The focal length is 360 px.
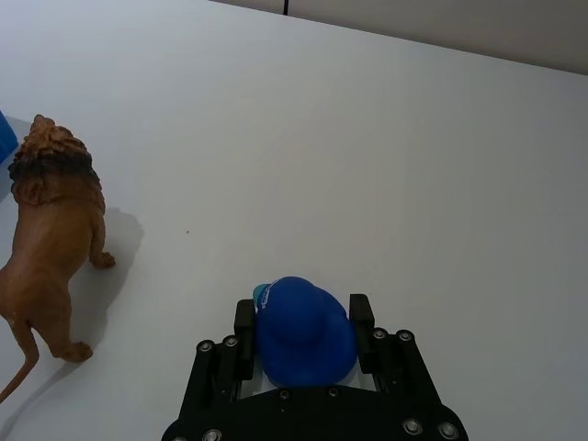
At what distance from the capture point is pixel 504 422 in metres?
0.162

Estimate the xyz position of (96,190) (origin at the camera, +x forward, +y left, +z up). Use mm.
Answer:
(163, 88, 14)

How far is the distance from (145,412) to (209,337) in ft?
0.131

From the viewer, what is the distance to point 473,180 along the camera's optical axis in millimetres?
258

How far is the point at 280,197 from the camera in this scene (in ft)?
0.761

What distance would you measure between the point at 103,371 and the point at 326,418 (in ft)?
0.358

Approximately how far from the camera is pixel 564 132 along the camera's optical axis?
0.991 feet

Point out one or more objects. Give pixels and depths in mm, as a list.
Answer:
- lion (47, 230): 143 mm
- table (386, 137): 277 mm

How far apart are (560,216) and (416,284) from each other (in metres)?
0.128

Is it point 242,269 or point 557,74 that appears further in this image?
point 557,74

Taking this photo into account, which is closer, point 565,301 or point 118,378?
point 118,378

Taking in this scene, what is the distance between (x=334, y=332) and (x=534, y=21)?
1.216 ft

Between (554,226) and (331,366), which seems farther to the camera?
(554,226)

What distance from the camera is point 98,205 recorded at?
16.5 cm

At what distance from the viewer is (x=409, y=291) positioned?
19.9 cm

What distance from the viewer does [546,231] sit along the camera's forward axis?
0.235m

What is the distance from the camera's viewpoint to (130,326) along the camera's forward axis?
0.564 ft

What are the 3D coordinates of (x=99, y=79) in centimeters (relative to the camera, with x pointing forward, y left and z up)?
(28.5, 15.3, 11.3)
